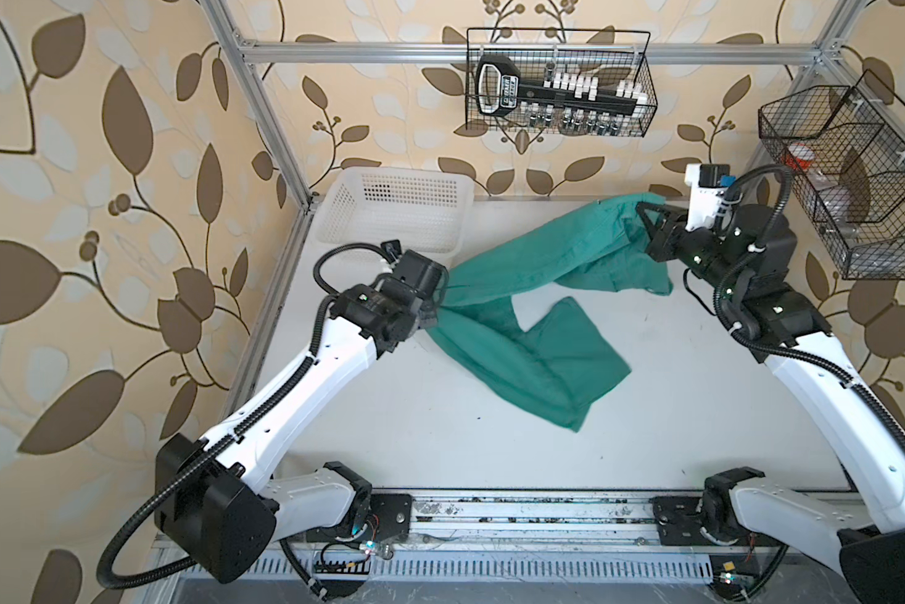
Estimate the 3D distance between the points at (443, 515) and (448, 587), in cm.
9.8
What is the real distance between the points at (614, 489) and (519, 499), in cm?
16.6
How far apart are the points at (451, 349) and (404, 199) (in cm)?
48.2
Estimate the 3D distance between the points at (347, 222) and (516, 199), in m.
0.454
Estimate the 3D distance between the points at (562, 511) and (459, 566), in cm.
18.7
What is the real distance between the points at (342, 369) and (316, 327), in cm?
5.6
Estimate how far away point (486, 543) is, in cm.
73.6
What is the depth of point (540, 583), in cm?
70.4
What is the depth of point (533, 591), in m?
0.697
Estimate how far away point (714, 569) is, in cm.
71.7
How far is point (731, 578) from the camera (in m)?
0.720
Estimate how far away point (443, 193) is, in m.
1.167
